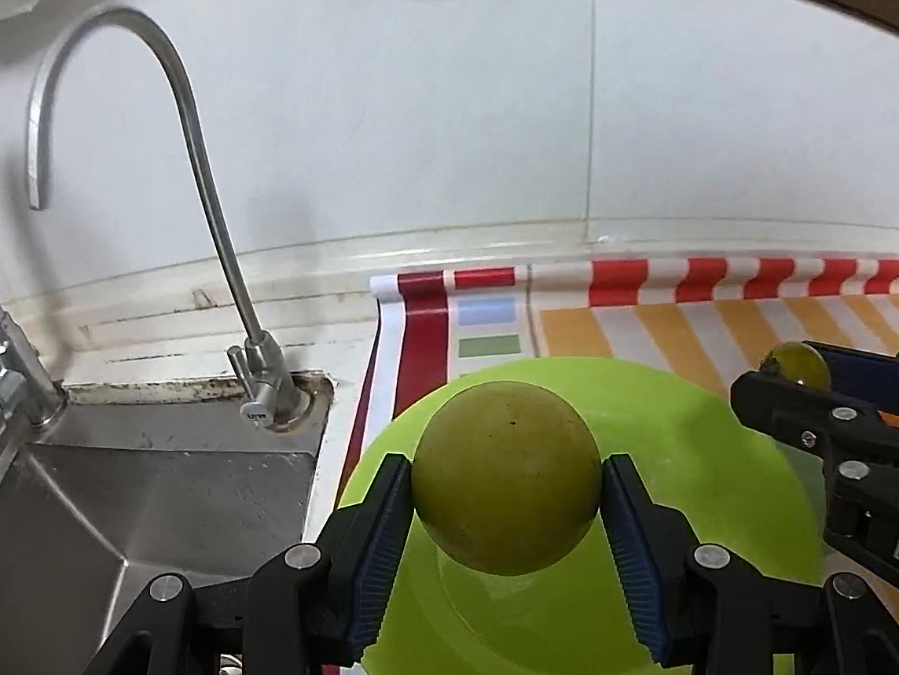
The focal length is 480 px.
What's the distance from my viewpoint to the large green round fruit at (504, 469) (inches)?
3.8in or so.

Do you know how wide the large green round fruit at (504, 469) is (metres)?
I'd say 0.043m.

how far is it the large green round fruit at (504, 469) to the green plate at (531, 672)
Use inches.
It comes to 4.5in.

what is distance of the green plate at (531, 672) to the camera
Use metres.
Roughly 0.152m.

